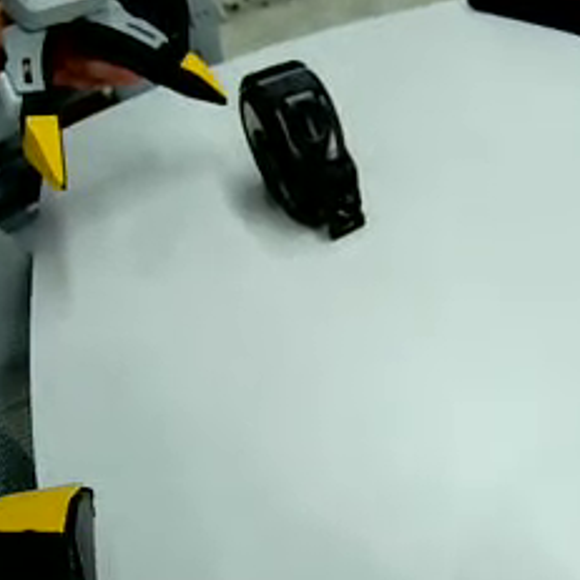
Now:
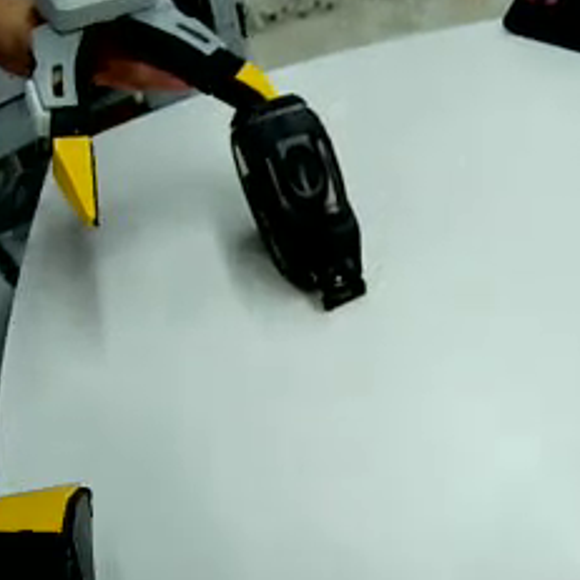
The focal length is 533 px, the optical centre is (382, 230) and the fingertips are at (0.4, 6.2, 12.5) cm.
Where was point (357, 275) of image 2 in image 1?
[357, 209]
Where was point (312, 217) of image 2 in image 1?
[316, 162]
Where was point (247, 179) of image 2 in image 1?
[255, 132]
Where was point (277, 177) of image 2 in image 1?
[287, 126]
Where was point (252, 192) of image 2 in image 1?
[261, 143]
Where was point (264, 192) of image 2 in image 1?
[275, 140]
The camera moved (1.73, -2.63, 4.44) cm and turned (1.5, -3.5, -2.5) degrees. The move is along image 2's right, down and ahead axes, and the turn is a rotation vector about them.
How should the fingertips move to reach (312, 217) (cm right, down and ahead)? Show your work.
In image 1: (316, 162)
Lens distortion: small
With the camera's turn undone = (316, 162) rotated by (-1.5, 3.5, 2.5) degrees = (352, 174)
Parallax in y = 174 − 217 = -43 px
Pixels from centre = 174 − 230 = -56 px
Depth = (focal length × move down − pixels from centre × move ahead) ÷ parallax = (533 × (-2.63) − (-56) × 4.44) ÷ (-43) = (-1401.79 − (-248.64)) ÷ (-43) = -1153.15 ÷ (-43) = 26.8 cm
Right of the camera = (x − centre x) × depth ÷ focal length = (312 − 382) × 26.8 ÷ 533 = -3.5 cm
Down from the camera = (y − centre y) × depth ÷ focal length = (217 − 230) × 26.8 ÷ 533 = -0.7 cm
From the fingertips = (right, down, depth) − fingertips = (-3.5, -0.7, 26.8) − (0.4, 6.2, 12.5) = (-3.9, -6.9, 14.3) cm
Between the fingers? no
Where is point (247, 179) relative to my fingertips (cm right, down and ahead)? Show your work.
In image 1: (255, 132)
Lens distortion: small
With the camera's turn undone = (255, 132) rotated by (-1.5, 3.5, 2.5) degrees = (293, 143)
Parallax in x = 293 − 247 = 46 px
Pixels from centre = 293 − 382 = -89 px
Depth = (focal length × move right − pixels from centre × move ahead) ÷ parallax = (533 × 1.73 − (-89) × 4.44) ÷ 46 = (922.09 − (-395.16)) ÷ 46 = 1317.25 ÷ 46 = 28.6 cm
Right of the camera ≈ -7.5 cm
Down from the camera ≈ -2.8 cm
From the fingertips = (right, down, depth) − fingertips = (-7.5, -2.8, 28.6) − (0.4, 6.2, 12.5) = (-7.9, -9.0, 16.1) cm
Between the fingers? no
